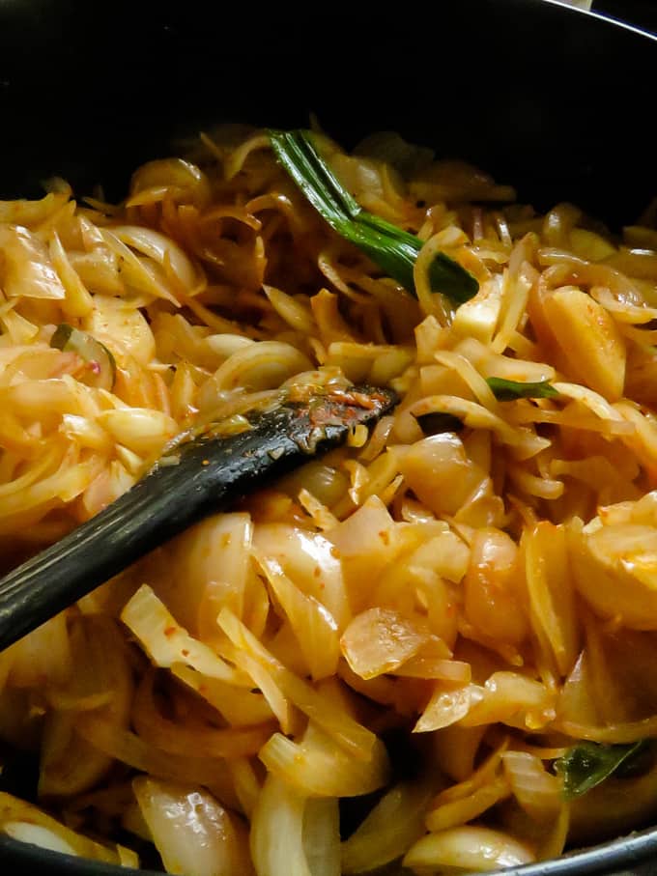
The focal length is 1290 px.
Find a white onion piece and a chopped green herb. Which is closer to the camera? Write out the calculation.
White onion piece: pixel (325, 765), depth: about 30.4 cm
Chopped green herb: pixel (365, 223), depth: about 41.2 cm
Depths: 30.4 < 41.2
Closer: white onion piece
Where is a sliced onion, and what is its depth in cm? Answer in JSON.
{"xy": [299, 692], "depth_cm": 31.4}
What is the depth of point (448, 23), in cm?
41.3
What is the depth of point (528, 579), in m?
0.322
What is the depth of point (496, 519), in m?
0.351
